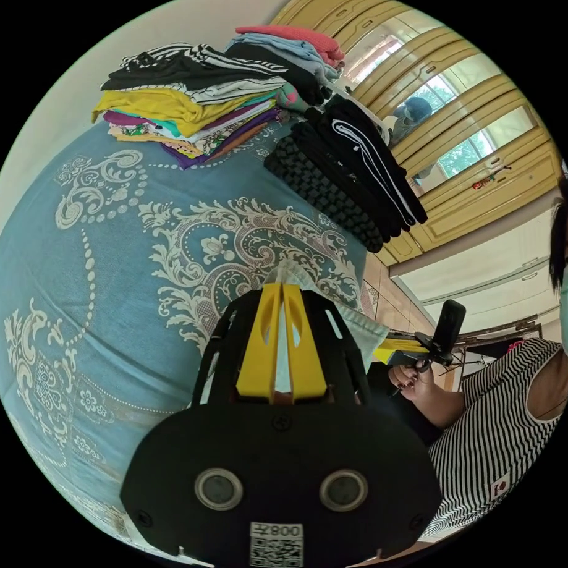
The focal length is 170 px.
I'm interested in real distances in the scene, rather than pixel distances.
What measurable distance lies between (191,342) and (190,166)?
39.6cm

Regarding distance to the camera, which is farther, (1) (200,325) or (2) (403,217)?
(2) (403,217)

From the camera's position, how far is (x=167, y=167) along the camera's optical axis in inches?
12.24

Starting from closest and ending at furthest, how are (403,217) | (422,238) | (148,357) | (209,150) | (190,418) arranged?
(190,418), (148,357), (209,150), (403,217), (422,238)

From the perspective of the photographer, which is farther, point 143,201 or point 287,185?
point 287,185

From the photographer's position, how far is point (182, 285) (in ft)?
0.878

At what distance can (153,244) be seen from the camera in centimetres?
26.0

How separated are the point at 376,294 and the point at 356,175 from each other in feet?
4.859

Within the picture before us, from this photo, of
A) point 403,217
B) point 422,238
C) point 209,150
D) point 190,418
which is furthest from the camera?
point 422,238

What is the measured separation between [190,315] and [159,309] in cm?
5.4

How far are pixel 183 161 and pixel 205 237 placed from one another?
22.6 centimetres

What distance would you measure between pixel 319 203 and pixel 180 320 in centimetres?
44.0

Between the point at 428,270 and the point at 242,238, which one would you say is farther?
the point at 428,270

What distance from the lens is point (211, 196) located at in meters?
0.339

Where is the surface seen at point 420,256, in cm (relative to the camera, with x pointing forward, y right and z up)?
(159.8, 153.7, 33.0)

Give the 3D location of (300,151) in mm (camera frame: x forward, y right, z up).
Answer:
(364, 40, 331)

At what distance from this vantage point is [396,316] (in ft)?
5.623

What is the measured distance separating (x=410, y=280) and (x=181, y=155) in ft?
7.544

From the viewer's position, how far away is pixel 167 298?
0.251 m

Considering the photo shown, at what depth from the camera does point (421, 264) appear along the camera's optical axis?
156.6 centimetres

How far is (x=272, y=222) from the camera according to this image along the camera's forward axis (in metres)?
0.389

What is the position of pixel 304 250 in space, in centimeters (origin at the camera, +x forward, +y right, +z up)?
(40.6, 4.8, 7.9)

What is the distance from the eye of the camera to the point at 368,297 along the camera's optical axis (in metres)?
1.487
